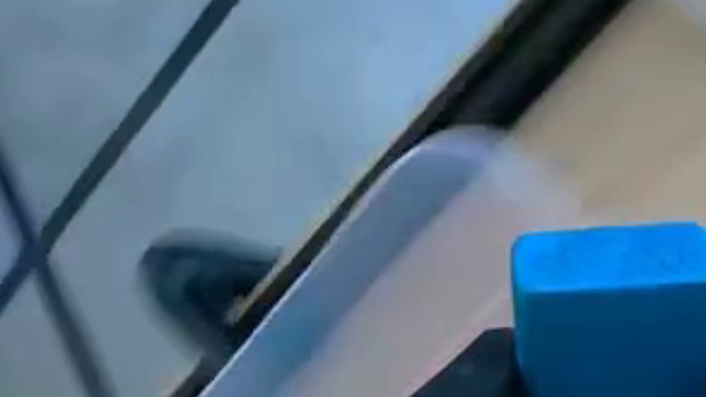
lens-to-point [3, 200] distance (m):
2.13
depth of point [61, 34] (m):
2.12
point [507, 371] z-depth (m):
0.08
point [483, 263]/point [454, 34] closer to camera:
point [483, 263]
farther from lens, point [350, 104] or point [6, 39]:
point [6, 39]
